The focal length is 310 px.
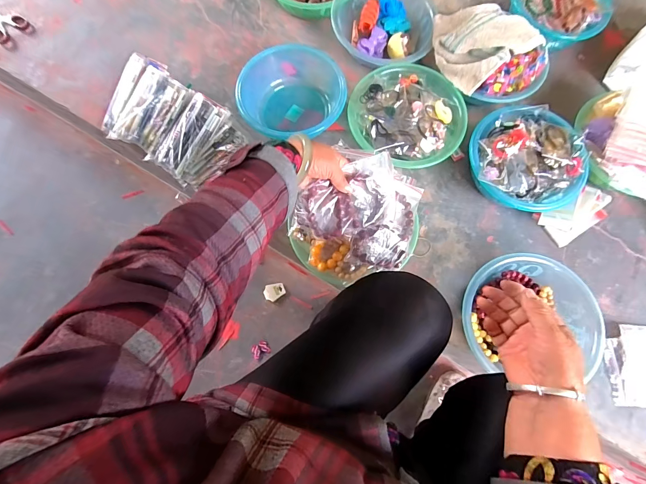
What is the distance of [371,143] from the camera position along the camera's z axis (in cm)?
62.6

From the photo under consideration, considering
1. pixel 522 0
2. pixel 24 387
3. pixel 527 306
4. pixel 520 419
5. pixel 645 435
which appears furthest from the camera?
pixel 522 0

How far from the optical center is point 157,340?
197 mm

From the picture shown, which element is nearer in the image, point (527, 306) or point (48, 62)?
point (527, 306)

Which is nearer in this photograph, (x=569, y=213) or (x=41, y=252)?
(x=569, y=213)

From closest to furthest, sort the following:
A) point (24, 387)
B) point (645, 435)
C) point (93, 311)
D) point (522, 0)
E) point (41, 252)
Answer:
1. point (24, 387)
2. point (93, 311)
3. point (645, 435)
4. point (522, 0)
5. point (41, 252)

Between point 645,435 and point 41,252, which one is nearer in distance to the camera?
point 645,435

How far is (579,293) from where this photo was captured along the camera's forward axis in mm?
579

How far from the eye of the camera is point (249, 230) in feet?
1.041

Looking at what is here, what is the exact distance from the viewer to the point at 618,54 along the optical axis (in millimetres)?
766

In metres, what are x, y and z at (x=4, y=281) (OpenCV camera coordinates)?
(-0.809, 0.101, 0.795)

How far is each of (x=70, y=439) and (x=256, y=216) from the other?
0.744 ft

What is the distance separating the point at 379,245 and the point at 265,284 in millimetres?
382

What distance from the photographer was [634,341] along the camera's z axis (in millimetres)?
601

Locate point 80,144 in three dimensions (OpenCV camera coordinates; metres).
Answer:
(-0.681, -0.275, 0.881)

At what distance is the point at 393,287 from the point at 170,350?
0.270m

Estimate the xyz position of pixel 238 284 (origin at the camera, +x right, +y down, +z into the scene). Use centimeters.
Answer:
(-8.3, 4.2, 30.7)

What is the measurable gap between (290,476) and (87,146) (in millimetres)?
1025

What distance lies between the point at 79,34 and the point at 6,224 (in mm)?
526

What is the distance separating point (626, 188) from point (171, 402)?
838mm

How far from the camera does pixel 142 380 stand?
0.571 ft

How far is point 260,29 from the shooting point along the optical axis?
777mm

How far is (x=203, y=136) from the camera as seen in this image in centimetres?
59.5
